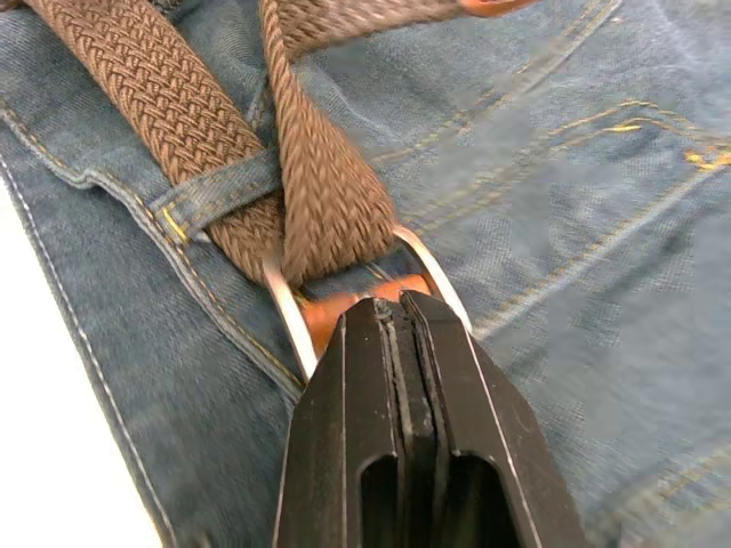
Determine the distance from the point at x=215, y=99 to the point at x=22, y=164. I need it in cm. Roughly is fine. 6 centimetres
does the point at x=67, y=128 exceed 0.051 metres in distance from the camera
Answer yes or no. yes
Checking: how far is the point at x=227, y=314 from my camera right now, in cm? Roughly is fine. 10 centimetres
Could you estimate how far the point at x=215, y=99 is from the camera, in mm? 114 millimetres
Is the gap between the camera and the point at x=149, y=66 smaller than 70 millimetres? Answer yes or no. no
